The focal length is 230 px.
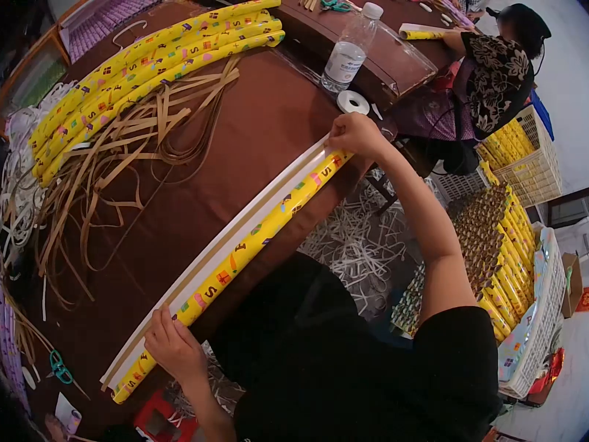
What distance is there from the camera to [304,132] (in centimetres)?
40.0

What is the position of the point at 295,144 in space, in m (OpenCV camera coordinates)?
(0.001, -0.137, 0.391)

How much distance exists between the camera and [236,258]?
0.319 meters

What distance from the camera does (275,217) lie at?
339mm

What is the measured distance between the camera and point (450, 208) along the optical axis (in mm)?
846

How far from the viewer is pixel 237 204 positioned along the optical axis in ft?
1.180

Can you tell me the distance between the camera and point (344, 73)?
0.366m

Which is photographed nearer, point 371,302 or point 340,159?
point 340,159

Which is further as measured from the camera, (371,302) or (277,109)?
(371,302)

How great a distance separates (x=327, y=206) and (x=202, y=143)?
250 millimetres

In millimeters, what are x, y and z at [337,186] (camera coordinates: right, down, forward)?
(76, -62, 393)

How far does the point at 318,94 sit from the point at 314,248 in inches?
32.92

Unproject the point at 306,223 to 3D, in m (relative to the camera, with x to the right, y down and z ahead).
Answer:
(0.020, 0.005, 0.377)

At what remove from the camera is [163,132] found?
33.4 cm

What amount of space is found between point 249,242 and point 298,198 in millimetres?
100

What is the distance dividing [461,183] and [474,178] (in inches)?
4.21

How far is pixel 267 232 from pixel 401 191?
8.48 inches

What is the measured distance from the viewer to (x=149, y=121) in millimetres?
350

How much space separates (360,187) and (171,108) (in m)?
1.047

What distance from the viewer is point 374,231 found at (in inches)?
47.94
